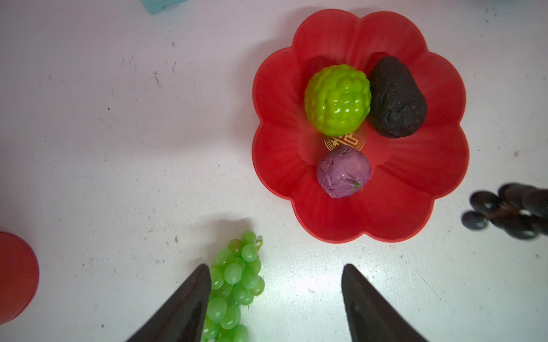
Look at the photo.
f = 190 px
Operator: Which one is the better candidate to cover up the other by being placed over it, the fruit bowl at (419, 164) or the bumpy green ball at (337, 93)?
Robot: the fruit bowl
Operator: If the hand sits mid-frame, which side of it, right or left, has less room to spare because of the fruit bowl at (419, 164)?
Robot: right
Operator: Which would take fewer copies to span the length of a table: the fruit bowl at (419, 164) or the bumpy green ball at (337, 93)?
Robot: the fruit bowl
Operator: If this photo were rotated 90 degrees counterclockwise, would the blackish avocado at (396, 116) end up nearer the bottom or top?
Robot: top
Operator: Which way should the blackish avocado at (396, 116) slide to reach the nearer side edge of the photo, left or right?
Robot: right
